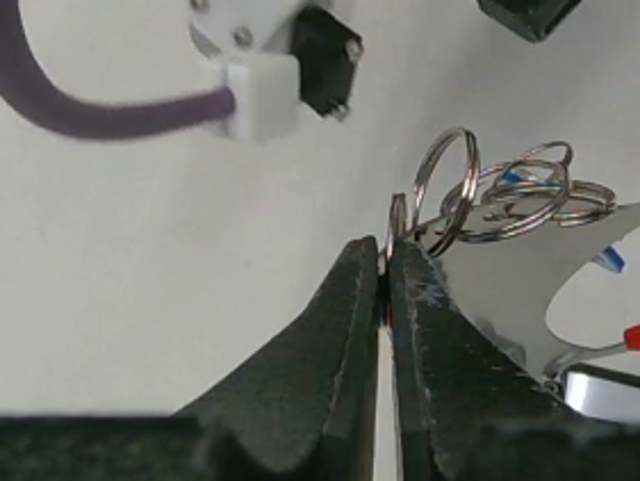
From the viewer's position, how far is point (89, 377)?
44.4cm

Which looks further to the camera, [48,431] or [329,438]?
[329,438]

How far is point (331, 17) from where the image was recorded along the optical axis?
22.2 cm

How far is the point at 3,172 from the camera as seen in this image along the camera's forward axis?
1.701ft

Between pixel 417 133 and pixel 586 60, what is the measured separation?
7.7cm

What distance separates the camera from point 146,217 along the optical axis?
0.451 metres

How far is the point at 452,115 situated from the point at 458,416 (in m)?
0.306

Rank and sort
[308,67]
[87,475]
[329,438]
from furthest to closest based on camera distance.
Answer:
1. [308,67]
2. [329,438]
3. [87,475]

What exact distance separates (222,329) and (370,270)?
0.288 meters

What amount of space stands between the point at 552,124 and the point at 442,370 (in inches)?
10.81

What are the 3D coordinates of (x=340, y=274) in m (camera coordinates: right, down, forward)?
(0.003, 0.005, 0.129)

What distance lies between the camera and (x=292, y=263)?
398 millimetres

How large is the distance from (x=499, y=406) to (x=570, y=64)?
293mm

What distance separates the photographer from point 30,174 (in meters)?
0.505

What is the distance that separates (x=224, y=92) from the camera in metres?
0.226

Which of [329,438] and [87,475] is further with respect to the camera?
[329,438]

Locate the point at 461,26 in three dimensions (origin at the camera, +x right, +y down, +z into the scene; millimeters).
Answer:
(62, -94, 382)

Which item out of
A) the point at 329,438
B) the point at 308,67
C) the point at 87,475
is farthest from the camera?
the point at 308,67

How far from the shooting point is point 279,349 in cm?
10.0

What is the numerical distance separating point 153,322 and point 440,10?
0.196 metres

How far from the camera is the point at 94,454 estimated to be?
0.035 meters

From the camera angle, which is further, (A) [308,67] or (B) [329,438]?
(A) [308,67]

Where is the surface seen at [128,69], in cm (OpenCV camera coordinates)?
(-10.3, -9.3, 48.7)
